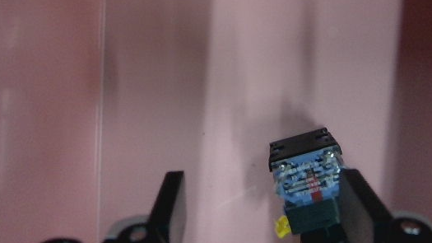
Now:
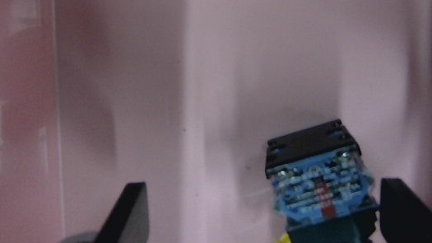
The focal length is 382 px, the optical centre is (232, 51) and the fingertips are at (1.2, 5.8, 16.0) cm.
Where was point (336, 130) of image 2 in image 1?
[323, 135]
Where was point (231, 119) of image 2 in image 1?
[241, 125]
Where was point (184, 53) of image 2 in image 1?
[206, 73]
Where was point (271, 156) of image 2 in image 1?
[273, 154]
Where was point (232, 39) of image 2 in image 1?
[244, 63]
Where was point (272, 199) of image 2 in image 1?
[275, 186]
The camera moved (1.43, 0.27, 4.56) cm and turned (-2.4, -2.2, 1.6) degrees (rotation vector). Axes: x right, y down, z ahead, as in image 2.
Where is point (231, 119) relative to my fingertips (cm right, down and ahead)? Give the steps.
Match in image 1: (241, 125)
Lens distortion: small
With the camera's turn undone = (241, 125) rotated by (2.4, 2.2, -1.6) degrees = (257, 108)
Parallax in x = 257 − 231 = 26 px
Pixels from centre = 257 − 232 = 25 px
Depth = (focal length × move right − pixels from centre × move ahead) / parallax = (382 × 1.43 − 25 × 4.56) / 26 = (546.26 − 114) / 26 = 432.26 / 26 = 16.6 cm
Right of the camera = (x − centre x) × depth / focal length = (231 − 232) × 16.6 / 382 = 0.0 cm
Down from the camera = (y − centre y) × depth / focal length = (119 − 51) × 16.6 / 382 = 3.0 cm
From the fingertips = (right, down, depth) − fingertips = (0.0, 3.0, 16.6) − (1.2, 5.8, 16.0) = (-1.2, -2.8, 0.6) cm
If I closed now, would that point be between the fingertips? no
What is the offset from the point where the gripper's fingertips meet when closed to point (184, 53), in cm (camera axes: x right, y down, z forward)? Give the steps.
Match in image 1: (206, 73)
Lens distortion: small
With the camera's turn undone = (206, 73) rotated by (2.4, 2.2, -1.6) degrees = (221, 57)
Parallax in x = 221 − 184 = 37 px
Pixels from centre = 221 − 232 = -11 px
Depth = (focal length × move right − pixels from centre × move ahead) / parallax = (382 × 1.43 − (-11) × 4.56) / 37 = (546.26 − (-50.16)) / 37 = 596.42 / 37 = 16.1 cm
Right of the camera = (x − centre x) × depth / focal length = (184 − 232) × 16.1 / 382 = -2.0 cm
Down from the camera = (y − centre y) × depth / focal length = (53 − 51) × 16.1 / 382 = 0.1 cm
From the fingertips = (right, down, depth) − fingertips = (-2.0, 0.1, 16.1) − (1.2, 5.8, 16.0) = (-3.2, -5.7, 0.1) cm
If I closed now, would that point be between the fingertips? no
